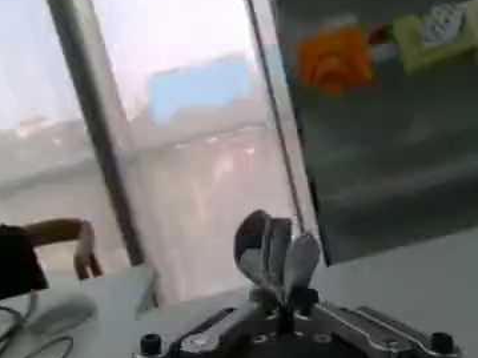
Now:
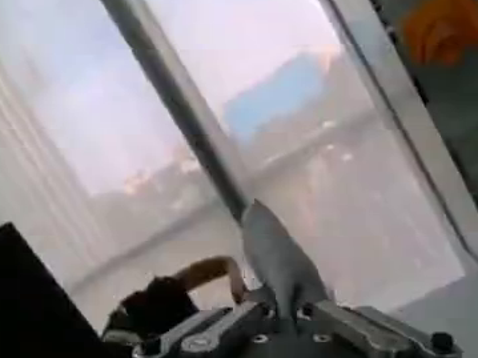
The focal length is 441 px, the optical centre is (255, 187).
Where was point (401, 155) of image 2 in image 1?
[280, 169]
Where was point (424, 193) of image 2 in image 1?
[290, 210]
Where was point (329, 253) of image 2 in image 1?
[190, 244]
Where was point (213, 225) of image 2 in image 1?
[85, 186]
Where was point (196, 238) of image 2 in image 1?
[60, 197]
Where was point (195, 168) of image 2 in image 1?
[78, 125]
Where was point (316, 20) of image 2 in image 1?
[236, 19]
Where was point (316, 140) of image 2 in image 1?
[206, 133]
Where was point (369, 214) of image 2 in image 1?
[237, 217]
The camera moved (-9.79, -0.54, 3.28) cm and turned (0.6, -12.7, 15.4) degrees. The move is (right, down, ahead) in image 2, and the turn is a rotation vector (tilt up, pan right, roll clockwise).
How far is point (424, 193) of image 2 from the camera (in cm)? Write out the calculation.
Match in image 1: (290, 210)
Lens distortion: small
Corrected for the turn = (290, 210) rotated by (-0.6, 12.7, -15.4) degrees = (396, 192)
Disparity in x = 396 - 424 = -28 px
Pixels from centre = 396 - 255 = 141 px
Depth = (focal length * move right - pixels from centre * move ahead) / disparity = (441 * (-9.79) - 141 * 3.28) / (-28) = (-4317.39 - 462.48) / (-28) = -4779.87 / (-28) = 170.7 cm
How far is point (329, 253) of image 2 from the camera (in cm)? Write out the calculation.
Match in image 1: (190, 244)
Lens distortion: small
Corrected for the turn = (190, 244) rotated by (-0.6, 12.7, -15.4) degrees = (305, 251)
Disparity in x = 305 - 329 = -24 px
Pixels from centre = 305 - 255 = 50 px
Depth = (focal length * move right - pixels from centre * move ahead) / disparity = (441 * (-9.79) - 50 * 3.28) / (-24) = (-4317.39 - 164) / (-24) = -4481.39 / (-24) = 186.7 cm
